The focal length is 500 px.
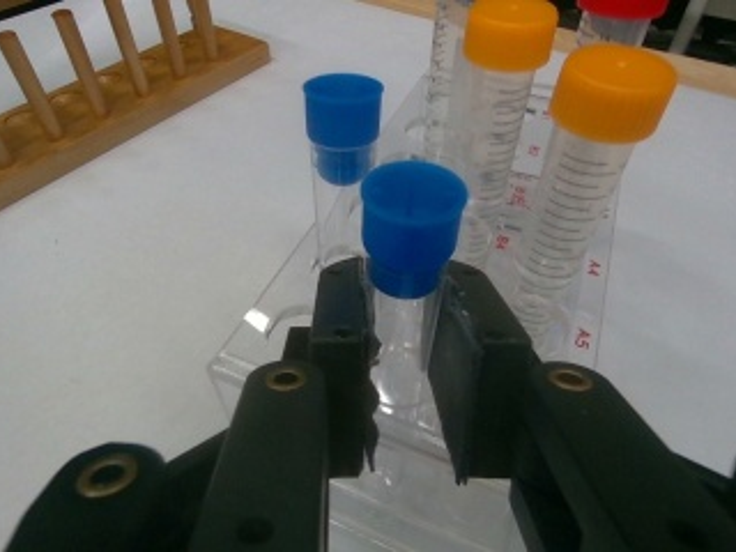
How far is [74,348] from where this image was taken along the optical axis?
0.198m

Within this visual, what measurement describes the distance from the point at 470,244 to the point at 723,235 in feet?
0.582

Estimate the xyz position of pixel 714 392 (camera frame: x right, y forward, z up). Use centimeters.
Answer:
(12.6, 18.6, -4.2)

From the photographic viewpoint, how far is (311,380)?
7.0 cm

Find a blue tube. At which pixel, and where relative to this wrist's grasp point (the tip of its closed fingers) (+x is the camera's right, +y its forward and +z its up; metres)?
(412, 247), offset (0.002, -0.046, 0.012)

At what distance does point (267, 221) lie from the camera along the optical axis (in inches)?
9.83

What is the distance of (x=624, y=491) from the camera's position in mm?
51

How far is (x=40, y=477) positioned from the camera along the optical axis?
0.163 metres

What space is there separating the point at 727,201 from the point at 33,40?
50.9 centimetres

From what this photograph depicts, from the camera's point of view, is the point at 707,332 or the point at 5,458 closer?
the point at 5,458

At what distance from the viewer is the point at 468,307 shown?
8.3cm

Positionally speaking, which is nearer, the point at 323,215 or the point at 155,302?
the point at 323,215

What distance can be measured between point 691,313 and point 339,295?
186 mm

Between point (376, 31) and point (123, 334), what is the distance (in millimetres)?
323

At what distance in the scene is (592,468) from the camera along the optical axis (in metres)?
0.054

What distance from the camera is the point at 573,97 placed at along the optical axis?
0.321 feet

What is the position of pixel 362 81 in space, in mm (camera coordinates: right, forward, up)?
(-1, 89, 35)

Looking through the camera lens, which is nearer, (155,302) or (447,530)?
(447,530)
